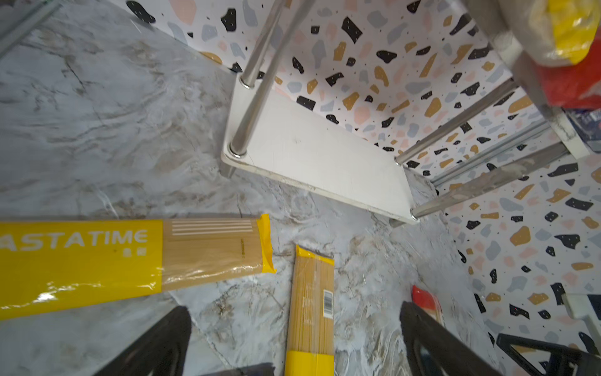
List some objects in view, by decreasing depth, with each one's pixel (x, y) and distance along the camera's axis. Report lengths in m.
- red snack package: [430, 304]; 0.481 m
- white metal shelf rack: [268, 134]; 0.376 m
- yellow pasta package: [310, 349]; 0.300 m
- yellow pasta package: [48, 266]; 0.202 m

